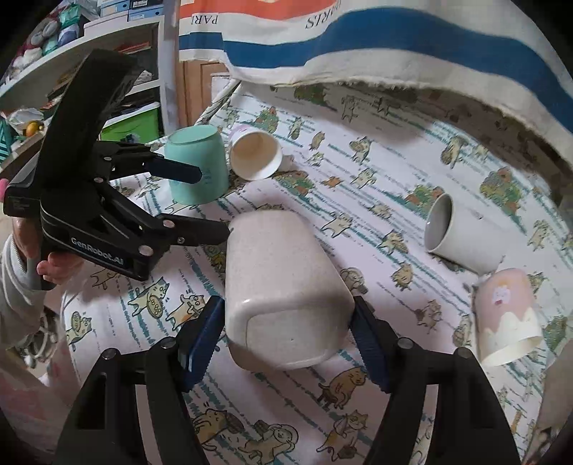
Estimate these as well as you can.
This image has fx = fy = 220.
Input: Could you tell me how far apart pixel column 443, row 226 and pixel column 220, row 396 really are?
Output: About 34.0 centimetres
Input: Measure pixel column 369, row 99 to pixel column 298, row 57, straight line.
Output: About 14.5 centimetres
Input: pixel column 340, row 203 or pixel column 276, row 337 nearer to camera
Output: Pixel column 276, row 337
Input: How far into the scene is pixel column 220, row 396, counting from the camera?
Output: About 13.2 centimetres
